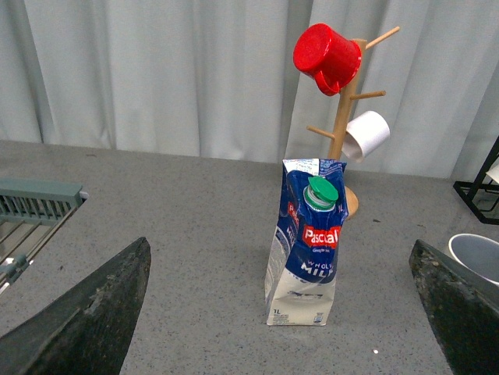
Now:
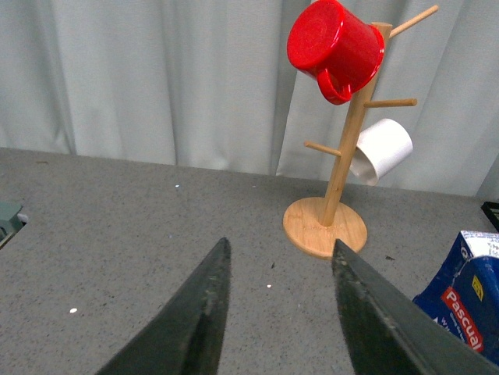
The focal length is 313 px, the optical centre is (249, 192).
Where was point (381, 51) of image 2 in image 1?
[359, 58]
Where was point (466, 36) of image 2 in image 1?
[429, 48]
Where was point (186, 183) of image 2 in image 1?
[210, 169]
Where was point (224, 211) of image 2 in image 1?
[243, 189]
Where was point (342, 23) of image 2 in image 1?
[331, 40]
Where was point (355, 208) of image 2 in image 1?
[349, 186]
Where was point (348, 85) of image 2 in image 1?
[336, 82]
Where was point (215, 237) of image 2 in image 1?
[237, 207]
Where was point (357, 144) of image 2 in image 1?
[346, 129]
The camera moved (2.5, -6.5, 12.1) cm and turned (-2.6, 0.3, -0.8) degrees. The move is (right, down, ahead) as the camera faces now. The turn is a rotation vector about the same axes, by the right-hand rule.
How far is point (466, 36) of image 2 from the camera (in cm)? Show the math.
Same point in image 1: (429, 48)
Lens distortion: small
Corrected for the turn = (429, 48) rotated by (2.6, -0.3, 0.8) degrees = (433, 33)
Disparity in x = 433 - 466 = -33 px
Pixels from centre = 433 - 249 = 184 px
Depth = (focal length × move right - pixels from centre × move ahead) / disparity = (313 × 2.5 - 184 × 12.1) / (-33) = (782.5 - 2226.4) / (-33) = -1443.9 / (-33) = 43.8 cm
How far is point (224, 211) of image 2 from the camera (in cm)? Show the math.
Same point in image 1: (243, 189)
Lens distortion: small
Corrected for the turn = (243, 189) rotated by (2.6, -0.3, 0.8) degrees = (241, 175)
Disparity in y = 175 - 211 = -36 px
Pixels from centre = 175 - 192 = -17 px
Depth = (focal length × move down - pixels from centre × move ahead) / disparity = (313 × (-6.5) - (-17) × 12.1) / (-36) = (-2034.5 - (-205.7)) / (-36) = -1828.8 / (-36) = 50.8 cm
